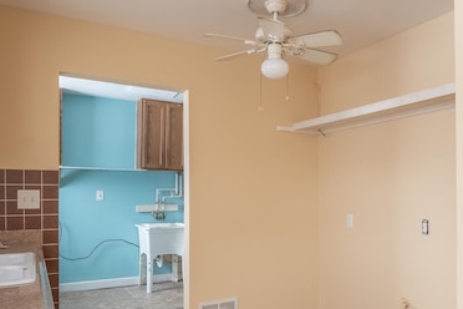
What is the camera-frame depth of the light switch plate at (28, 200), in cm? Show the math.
Edge pixels: (16, 199), (40, 199)
Actual span across the view ≈ 16.2 cm
Apparent span = 40 - 16 = 24 px
Focal length ≈ 420 px
Depth = focal length × actual span / apparent span = 420 × 16.2 / 24 = 283.5 cm
